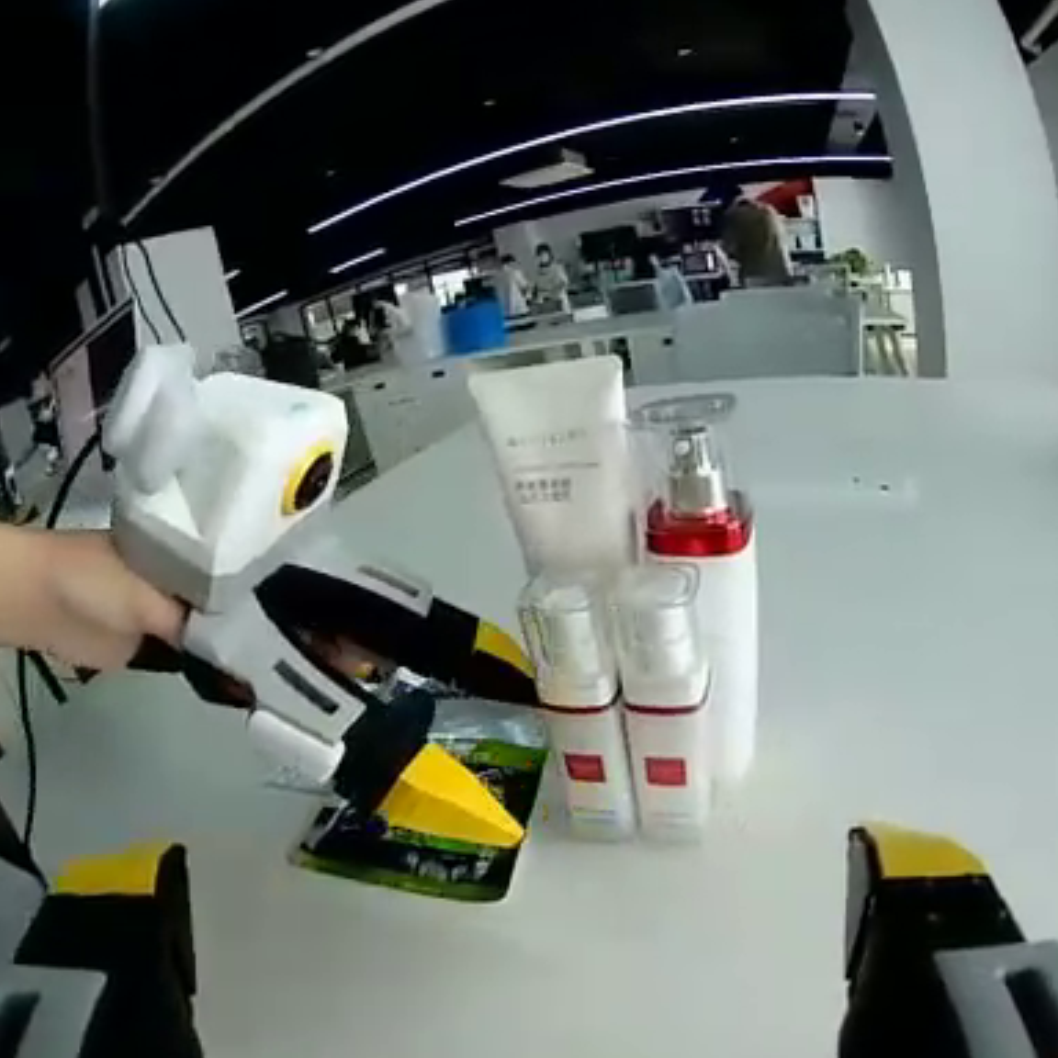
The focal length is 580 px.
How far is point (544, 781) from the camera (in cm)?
27.2
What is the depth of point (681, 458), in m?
0.189
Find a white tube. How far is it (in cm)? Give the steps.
Position in the image: (555, 417)
Endpoints: (501, 472), (627, 462)
Size in the image = √((627 − 501)² + (472 − 462)²) = 126 px
Actual size ≈ 4.8 cm
Distance = focal length × actual size / size in the image = 580 × 4.8 / 126 = 22.1 cm
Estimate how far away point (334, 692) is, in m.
0.183
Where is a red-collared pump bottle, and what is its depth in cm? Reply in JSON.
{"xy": [695, 508], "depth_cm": 19.1}
